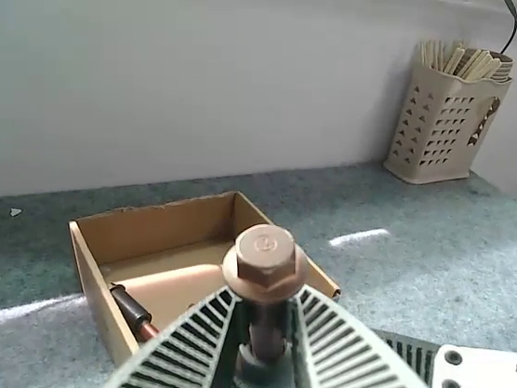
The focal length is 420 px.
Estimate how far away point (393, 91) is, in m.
0.61
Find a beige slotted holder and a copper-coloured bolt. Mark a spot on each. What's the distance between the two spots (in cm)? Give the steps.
Beige slotted holder: pixel (444, 113), depth ≈ 57.8 cm
Copper-coloured bolt: pixel (262, 265), depth ≈ 10.2 cm
Gap in the image plane ≈ 27.9 cm
Depth gap = 57.8 − 10.2 = 47.6 cm
Total distance = √(gap in the image plane² + depth gap²) = √(27.9² + 47.6²) = 55.2 cm
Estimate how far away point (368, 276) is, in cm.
41.5
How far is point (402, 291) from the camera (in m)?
0.41
